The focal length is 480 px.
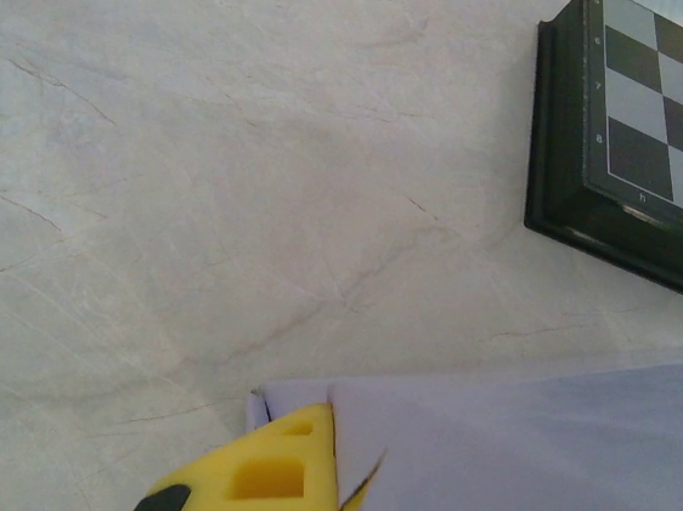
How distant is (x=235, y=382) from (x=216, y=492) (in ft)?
0.403

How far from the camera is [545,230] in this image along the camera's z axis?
25.8cm

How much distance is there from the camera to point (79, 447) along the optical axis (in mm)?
158

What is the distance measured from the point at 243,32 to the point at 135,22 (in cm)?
5.4

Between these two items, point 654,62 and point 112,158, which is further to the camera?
point 654,62

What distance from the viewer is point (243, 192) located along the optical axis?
21.5 cm

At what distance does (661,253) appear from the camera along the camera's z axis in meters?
0.256

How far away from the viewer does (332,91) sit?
25.5cm

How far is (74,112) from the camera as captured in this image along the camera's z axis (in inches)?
8.06

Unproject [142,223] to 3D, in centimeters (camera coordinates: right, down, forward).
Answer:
(-8.2, -1.3, 19.5)

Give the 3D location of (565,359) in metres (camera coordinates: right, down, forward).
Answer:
(0.110, 0.051, 0.234)

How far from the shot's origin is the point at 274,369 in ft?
0.616

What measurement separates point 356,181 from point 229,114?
70 millimetres

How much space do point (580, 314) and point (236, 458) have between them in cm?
22.5

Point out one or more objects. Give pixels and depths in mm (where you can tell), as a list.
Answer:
- checkerboard (647, 168): 247 mm
- lavender wall (537, 447)

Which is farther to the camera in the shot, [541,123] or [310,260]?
[541,123]

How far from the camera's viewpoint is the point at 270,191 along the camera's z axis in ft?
0.719

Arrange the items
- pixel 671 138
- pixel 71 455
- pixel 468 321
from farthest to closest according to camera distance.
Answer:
pixel 671 138
pixel 468 321
pixel 71 455
